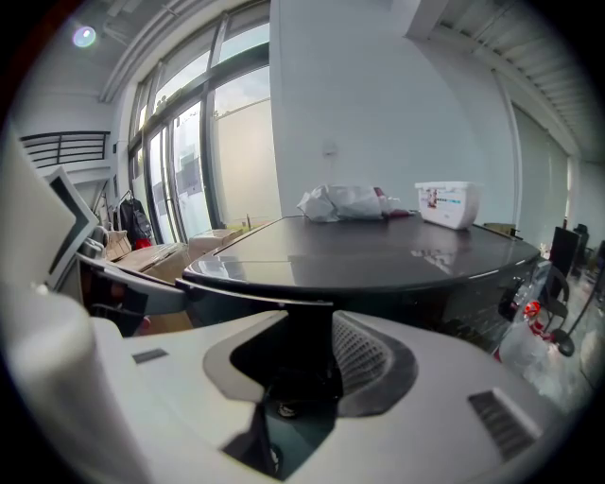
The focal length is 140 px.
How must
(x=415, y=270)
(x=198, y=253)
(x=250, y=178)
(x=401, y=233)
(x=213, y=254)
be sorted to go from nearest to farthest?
(x=415, y=270)
(x=213, y=254)
(x=401, y=233)
(x=198, y=253)
(x=250, y=178)

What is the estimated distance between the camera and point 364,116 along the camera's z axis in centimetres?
72.8

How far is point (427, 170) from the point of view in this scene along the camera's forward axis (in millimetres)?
750

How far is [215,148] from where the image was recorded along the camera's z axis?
124.8 cm

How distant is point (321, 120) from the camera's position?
784mm

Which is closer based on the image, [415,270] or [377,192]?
[415,270]

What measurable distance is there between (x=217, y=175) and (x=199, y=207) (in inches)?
18.88

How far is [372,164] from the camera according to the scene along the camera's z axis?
32.26 inches

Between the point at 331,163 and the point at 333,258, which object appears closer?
the point at 333,258

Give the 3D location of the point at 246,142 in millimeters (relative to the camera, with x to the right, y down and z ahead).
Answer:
(-608, -970, 1176)

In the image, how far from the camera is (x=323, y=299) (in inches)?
4.41

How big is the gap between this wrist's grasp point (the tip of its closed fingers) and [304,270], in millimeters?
39

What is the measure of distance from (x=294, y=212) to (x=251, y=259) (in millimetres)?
869

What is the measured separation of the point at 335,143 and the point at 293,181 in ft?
1.254

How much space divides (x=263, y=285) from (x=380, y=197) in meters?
0.348

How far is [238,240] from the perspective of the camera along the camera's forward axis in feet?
0.871

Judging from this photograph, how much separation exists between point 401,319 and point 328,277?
0.083 meters

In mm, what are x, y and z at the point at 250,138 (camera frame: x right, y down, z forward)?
(-554, -994, 1158)

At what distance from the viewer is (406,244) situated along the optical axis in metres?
0.162

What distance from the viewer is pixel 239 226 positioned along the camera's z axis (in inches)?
57.36

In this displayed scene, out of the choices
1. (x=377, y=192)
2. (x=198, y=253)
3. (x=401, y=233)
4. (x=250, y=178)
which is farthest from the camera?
(x=250, y=178)

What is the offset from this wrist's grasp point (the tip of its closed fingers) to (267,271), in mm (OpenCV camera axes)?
(-35, -21, 34)

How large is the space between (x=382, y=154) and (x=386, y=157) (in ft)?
0.102

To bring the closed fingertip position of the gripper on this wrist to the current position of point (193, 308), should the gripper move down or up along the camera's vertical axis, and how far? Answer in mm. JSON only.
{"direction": "down", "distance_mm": 32}

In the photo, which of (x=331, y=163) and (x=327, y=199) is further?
(x=331, y=163)

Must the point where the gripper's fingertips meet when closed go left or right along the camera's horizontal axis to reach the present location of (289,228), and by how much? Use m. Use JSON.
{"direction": "left", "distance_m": 0.036}

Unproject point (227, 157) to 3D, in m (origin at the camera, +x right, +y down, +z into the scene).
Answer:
(-0.846, -0.874, 1.254)
